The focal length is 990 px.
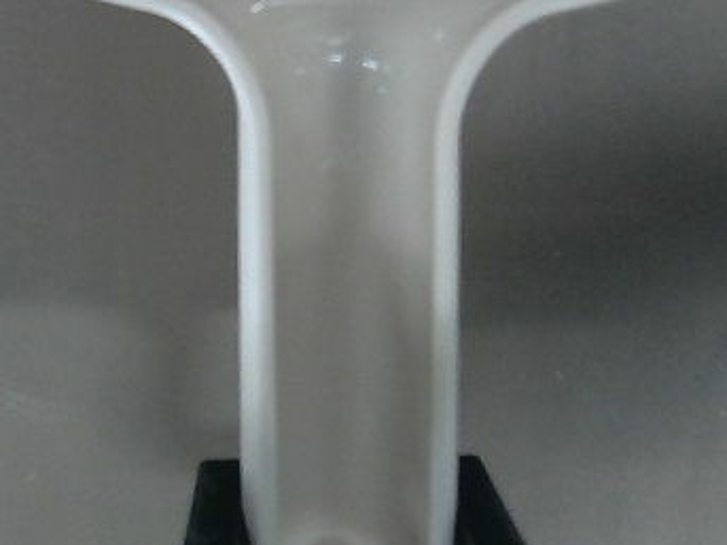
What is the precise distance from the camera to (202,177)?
0.677ft

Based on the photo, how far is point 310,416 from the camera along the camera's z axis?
0.157 metres

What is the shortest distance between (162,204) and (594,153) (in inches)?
3.63

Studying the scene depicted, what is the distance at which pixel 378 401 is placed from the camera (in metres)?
0.159

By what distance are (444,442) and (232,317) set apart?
0.263 feet

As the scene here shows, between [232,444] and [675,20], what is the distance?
0.430ft

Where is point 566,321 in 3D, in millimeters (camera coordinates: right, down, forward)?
(45, 11, 225)

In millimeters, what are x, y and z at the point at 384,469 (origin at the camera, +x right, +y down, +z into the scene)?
(3, 31, 158)

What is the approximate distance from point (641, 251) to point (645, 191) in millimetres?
13

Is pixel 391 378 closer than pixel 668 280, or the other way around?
pixel 391 378

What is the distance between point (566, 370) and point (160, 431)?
9.3 centimetres

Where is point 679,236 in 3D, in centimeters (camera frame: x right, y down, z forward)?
(6.8, -0.8, 22.3)

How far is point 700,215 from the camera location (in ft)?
0.728

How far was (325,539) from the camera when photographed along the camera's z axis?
0.158 meters

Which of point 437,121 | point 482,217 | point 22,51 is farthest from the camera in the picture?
point 482,217

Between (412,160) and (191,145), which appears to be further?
(191,145)

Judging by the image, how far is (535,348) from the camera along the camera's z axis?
22.6cm

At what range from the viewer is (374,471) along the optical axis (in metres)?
0.159

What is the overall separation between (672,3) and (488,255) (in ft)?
0.208

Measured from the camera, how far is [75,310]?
21.1 cm

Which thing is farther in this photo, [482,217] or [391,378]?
[482,217]

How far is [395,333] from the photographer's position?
0.157 meters

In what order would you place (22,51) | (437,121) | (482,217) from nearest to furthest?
(437,121)
(22,51)
(482,217)
